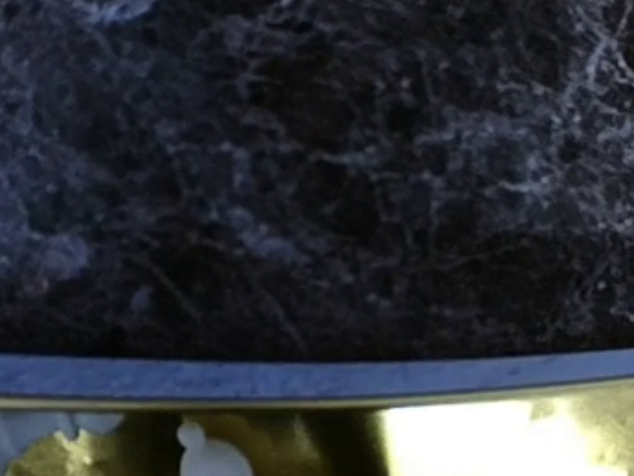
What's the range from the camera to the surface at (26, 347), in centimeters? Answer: The surface at (26, 347) sits about 8.2 centimeters away.
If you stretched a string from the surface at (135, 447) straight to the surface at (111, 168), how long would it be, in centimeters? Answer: About 3.9 centimeters.
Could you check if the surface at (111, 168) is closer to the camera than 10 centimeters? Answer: Yep.
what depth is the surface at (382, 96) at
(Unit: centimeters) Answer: 7.5 centimeters, roughly.
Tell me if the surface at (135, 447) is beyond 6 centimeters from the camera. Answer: Yep.
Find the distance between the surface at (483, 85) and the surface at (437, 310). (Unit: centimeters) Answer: Just about 3.1 centimeters.
